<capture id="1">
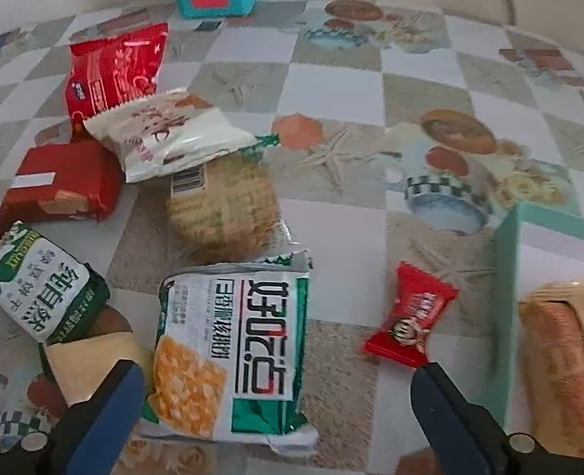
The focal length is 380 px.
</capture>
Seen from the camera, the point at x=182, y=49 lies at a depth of 27.4 cm.
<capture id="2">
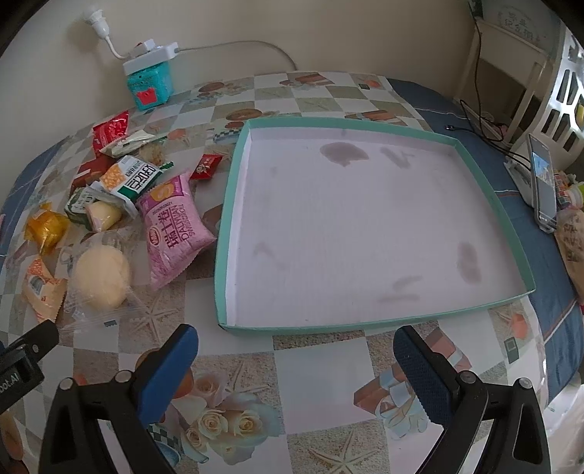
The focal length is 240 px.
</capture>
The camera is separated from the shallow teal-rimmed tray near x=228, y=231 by 17.1 cm.
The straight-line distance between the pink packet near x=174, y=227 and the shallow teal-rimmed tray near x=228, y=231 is 4.3 cm.
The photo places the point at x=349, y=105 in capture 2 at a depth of 34.1 cm.
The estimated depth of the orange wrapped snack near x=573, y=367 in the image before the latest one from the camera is 10.8 cm.
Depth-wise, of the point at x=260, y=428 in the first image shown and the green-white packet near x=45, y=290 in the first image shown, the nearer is the point at x=260, y=428 in the first image shown.
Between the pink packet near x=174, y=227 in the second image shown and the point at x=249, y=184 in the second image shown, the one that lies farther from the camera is the point at x=249, y=184 in the second image shown.
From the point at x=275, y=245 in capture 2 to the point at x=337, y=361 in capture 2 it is 10.2 cm.
